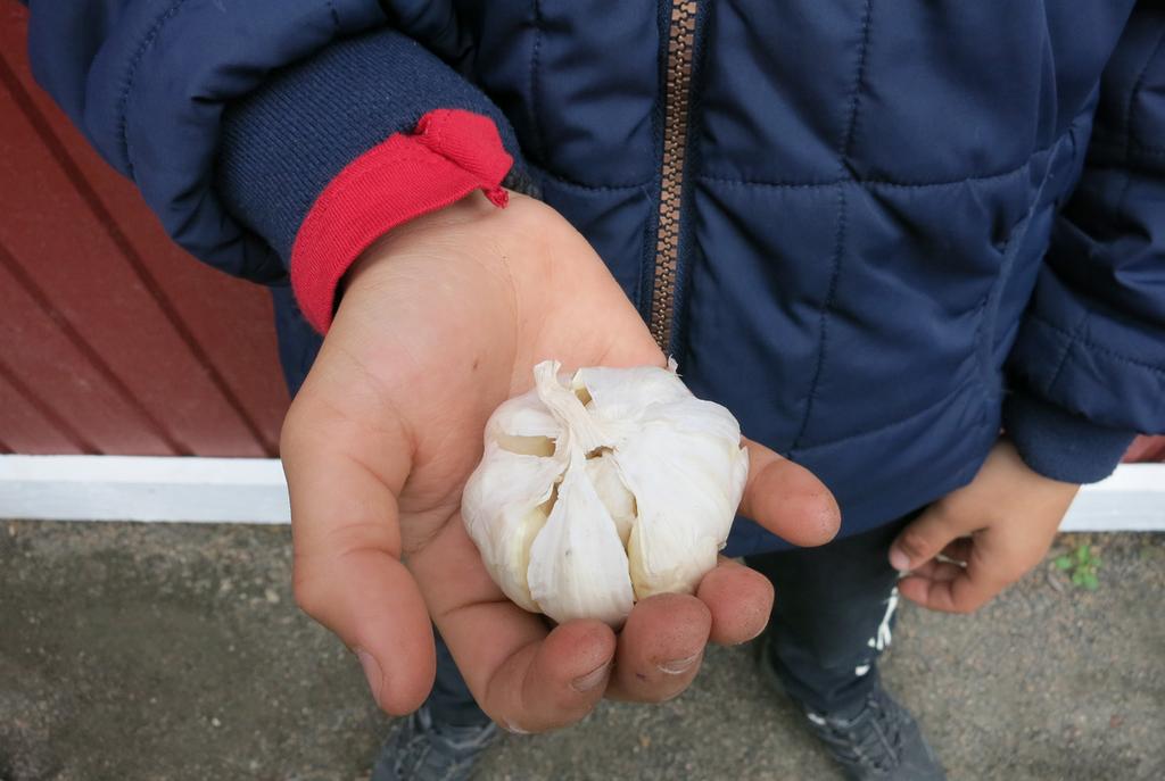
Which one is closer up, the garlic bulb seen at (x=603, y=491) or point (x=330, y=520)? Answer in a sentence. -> Between the garlic bulb seen at (x=603, y=491) and point (x=330, y=520), the one that comes first in depth is point (x=330, y=520).
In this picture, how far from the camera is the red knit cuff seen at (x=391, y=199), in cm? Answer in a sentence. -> Relative to the camera, the red knit cuff seen at (x=391, y=199) sits at a depth of 22.8 cm.
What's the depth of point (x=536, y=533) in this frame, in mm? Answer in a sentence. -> The depth of point (x=536, y=533) is 237 mm.
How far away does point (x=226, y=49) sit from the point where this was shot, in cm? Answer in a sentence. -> The range from the camera to point (x=226, y=49) is 22.3 cm.
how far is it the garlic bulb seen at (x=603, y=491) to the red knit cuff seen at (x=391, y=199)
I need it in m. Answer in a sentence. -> Going straight from the garlic bulb seen at (x=603, y=491) to the red knit cuff seen at (x=391, y=199) covers 0.075 m.
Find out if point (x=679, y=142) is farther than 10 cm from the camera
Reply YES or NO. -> YES
